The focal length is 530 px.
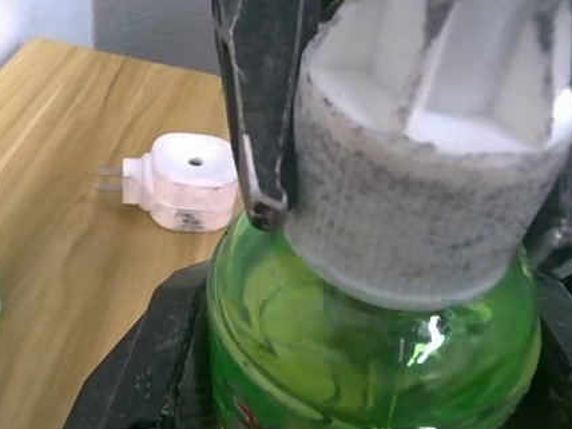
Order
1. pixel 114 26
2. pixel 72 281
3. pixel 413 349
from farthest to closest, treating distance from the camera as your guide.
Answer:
1. pixel 114 26
2. pixel 72 281
3. pixel 413 349

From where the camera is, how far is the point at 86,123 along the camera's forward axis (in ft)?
1.366

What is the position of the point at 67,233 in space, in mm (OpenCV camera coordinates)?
(-133, 12, 324)

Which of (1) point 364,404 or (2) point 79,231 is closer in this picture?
(1) point 364,404

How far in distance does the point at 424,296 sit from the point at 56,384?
0.244 metres

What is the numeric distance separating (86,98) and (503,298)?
17.47 inches

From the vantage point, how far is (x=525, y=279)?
0.063 m

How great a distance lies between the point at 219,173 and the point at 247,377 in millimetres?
289

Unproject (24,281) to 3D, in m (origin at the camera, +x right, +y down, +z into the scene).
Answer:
(-0.144, 0.037, 0.291)

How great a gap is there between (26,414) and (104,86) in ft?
1.017

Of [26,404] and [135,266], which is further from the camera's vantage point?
[135,266]

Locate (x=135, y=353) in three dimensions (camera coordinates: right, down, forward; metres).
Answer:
(-0.019, 0.017, 0.065)

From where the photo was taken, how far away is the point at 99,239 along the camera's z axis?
325mm

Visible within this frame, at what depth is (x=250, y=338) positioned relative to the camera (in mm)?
61

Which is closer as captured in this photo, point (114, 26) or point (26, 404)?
point (26, 404)

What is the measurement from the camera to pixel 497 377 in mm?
59

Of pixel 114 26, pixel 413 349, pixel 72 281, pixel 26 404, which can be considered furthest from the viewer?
pixel 114 26

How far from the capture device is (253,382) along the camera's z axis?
0.061 meters

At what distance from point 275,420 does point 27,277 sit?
0.274m

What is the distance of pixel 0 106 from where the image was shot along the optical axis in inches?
16.29

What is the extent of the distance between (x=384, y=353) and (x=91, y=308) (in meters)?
0.260

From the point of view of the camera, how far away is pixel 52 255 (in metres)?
0.308

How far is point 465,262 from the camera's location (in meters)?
0.050
